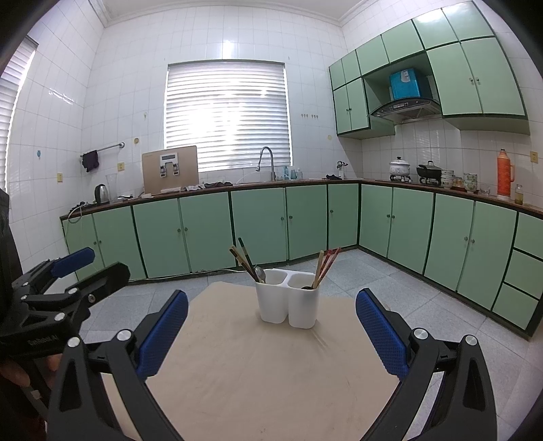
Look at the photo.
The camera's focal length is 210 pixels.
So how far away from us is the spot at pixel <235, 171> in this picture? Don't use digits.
seven feet
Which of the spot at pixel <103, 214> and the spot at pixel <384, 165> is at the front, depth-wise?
the spot at pixel <103, 214>
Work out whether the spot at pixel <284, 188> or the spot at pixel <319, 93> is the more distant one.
the spot at pixel <319, 93>
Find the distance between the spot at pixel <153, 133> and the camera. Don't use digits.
six feet
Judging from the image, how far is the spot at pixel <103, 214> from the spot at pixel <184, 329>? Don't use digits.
five feet
